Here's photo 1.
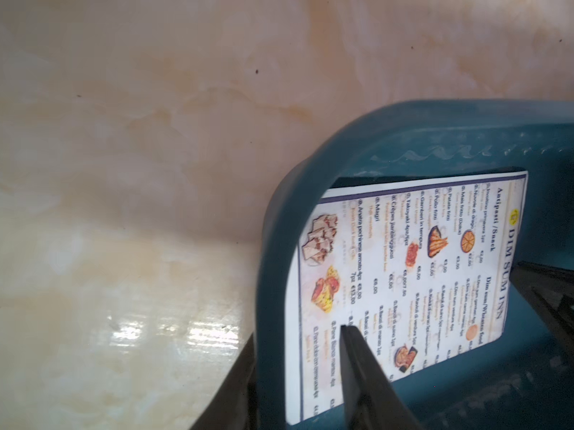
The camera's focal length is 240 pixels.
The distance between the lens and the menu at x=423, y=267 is 16.0 centimeters.
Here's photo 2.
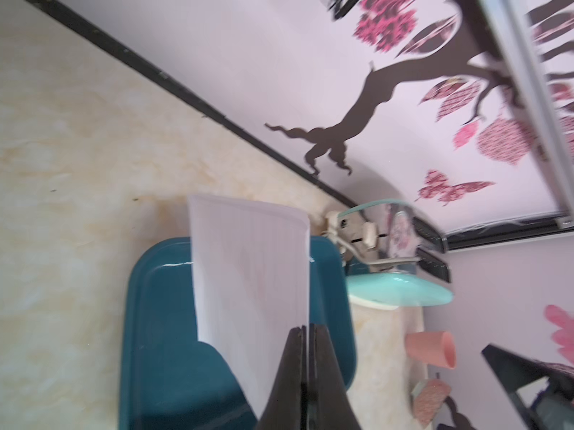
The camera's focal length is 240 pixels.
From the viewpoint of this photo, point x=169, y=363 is 33.3 centimeters away.
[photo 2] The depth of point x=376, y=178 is 62.7 centimeters.
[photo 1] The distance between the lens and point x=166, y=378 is 13.4 centimeters.
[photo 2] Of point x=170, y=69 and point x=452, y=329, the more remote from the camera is point x=452, y=329.
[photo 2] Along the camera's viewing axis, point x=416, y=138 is 48.9 centimeters out.
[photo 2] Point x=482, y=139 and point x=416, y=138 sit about 12.8 centimeters from each other.
